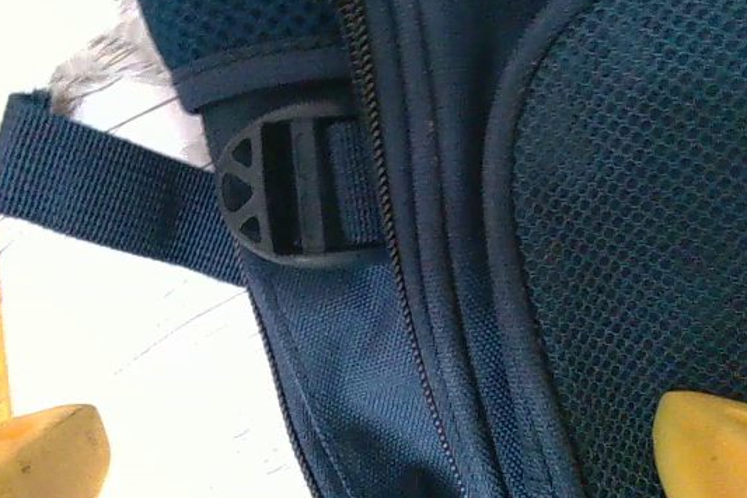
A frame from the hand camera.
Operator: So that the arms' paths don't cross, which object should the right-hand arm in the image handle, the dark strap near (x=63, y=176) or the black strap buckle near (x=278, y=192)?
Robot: the black strap buckle
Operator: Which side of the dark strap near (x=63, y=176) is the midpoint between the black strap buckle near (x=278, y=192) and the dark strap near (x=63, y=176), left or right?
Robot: right
